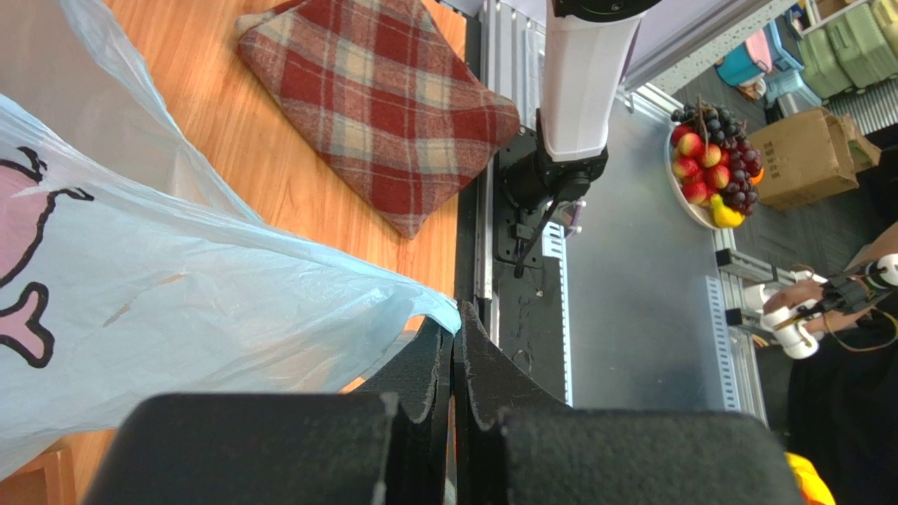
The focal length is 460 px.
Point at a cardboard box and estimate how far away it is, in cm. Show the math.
Location: (815, 148)
Endpoints: (799, 113), (827, 196)
Size in pixels = √((827 − 799)² + (196 − 113)²) = 88 px
Physical size ≈ 52.5 cm
Depth = focal length × physical size / size in pixels = 460 × 52.5 / 88 = 274.4 cm
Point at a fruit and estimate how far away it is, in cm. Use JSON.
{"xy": [690, 146], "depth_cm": 74.9}
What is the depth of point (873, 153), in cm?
293.7
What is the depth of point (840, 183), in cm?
262.7
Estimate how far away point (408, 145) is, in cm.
48.1
